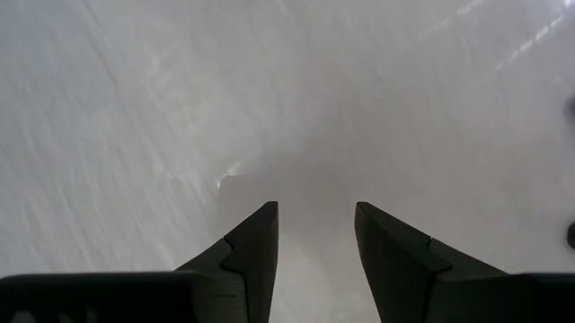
> Compute the depth of the spot at pixel (x=134, y=138) in camera coordinates. Use centimetres. Leave out the unit.
18.7
> How far into the scene is the spot at pixel (x=170, y=212), counting from the camera (centimetres)? Leave out the unit.
19.0
> If you measured straight from the spot at pixel (x=258, y=309) to the spot at pixel (x=400, y=45) with a ruler, what would you get (centimetres)? Leave out the unit.
18.4
> Work out how far the spot at pixel (x=411, y=74) is from the spot at pixel (x=170, y=212). Use centimetres. Leave out the unit.
18.2
